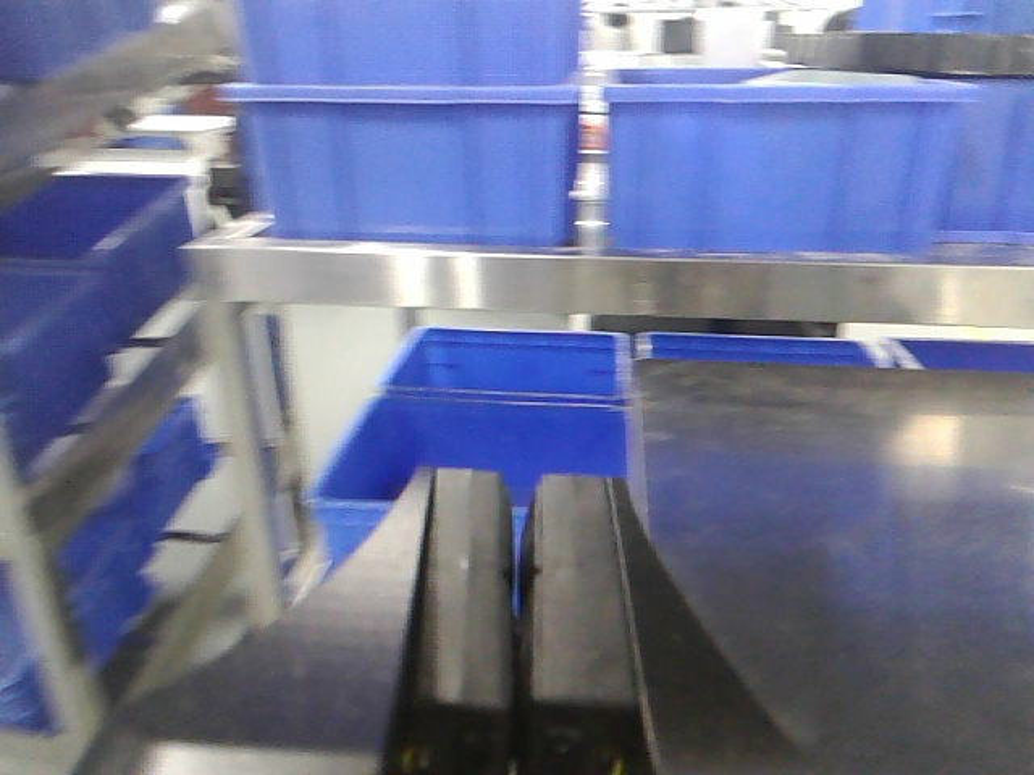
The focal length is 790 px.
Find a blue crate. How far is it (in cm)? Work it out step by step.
Pixel: (411, 165)
Opposite edges: (252, 164), (575, 166)
Size in the image = sqrt((575 - 252)**2 + (166 - 164)**2) = 323 px
Real size ~ 33.3 cm
Distance = focal length * real size / size in the image = 790 * 33.3 / 323 = 81.4 cm
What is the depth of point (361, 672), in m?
0.07
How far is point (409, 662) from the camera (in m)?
0.07
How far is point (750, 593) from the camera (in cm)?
43.5
